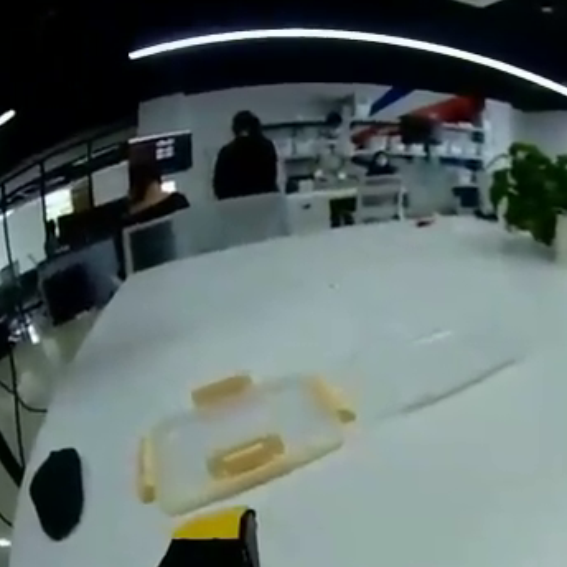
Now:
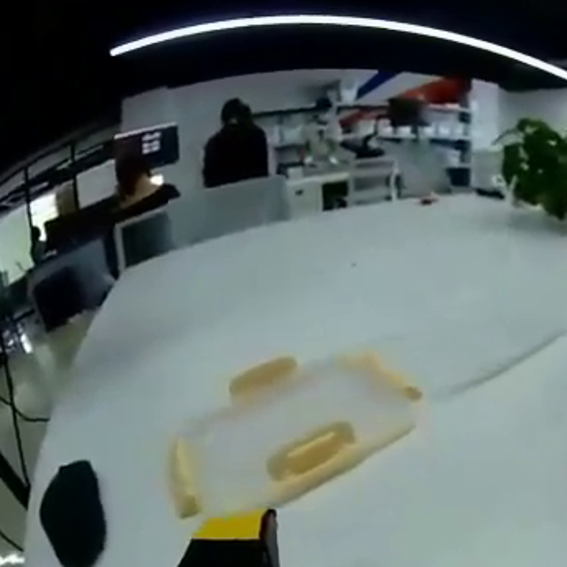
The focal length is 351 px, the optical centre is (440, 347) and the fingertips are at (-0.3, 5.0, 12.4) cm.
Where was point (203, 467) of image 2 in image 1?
[164, 462]
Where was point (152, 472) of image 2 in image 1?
[125, 462]
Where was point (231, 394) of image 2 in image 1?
[194, 402]
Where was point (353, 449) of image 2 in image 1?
[283, 459]
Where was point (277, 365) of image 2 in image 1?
[235, 381]
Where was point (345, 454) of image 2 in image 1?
[277, 462]
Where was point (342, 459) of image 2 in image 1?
[276, 465]
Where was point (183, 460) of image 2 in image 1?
[149, 455]
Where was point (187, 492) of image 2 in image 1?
[147, 481]
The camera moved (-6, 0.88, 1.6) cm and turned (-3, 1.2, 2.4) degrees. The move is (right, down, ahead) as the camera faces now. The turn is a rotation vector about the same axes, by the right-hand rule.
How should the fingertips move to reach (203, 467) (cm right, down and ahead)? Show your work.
In image 1: (164, 462)
Lens distortion: too large to triangulate
Depth ≈ 19.8 cm
Right of the camera ≈ -17.0 cm
Down from the camera ≈ 8.6 cm
Offset = (right, down, depth) - fingertips = (-17.0, 8.6, 19.8) - (-0.3, 5.0, 12.4) = (-16.7, 3.6, 7.4) cm
Would the fingertips close on that exact spot? no
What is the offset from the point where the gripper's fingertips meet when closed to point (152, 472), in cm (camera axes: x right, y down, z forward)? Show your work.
In image 1: (125, 462)
Lens distortion: too large to triangulate
Depth ≈ 18.4 cm
Right of the camera ≈ -21.7 cm
Down from the camera ≈ 9.4 cm
Offset = (right, down, depth) - fingertips = (-21.7, 9.4, 18.4) - (-0.3, 5.0, 12.4) = (-21.4, 4.4, 6.0) cm
Would the fingertips close on that exact spot? no
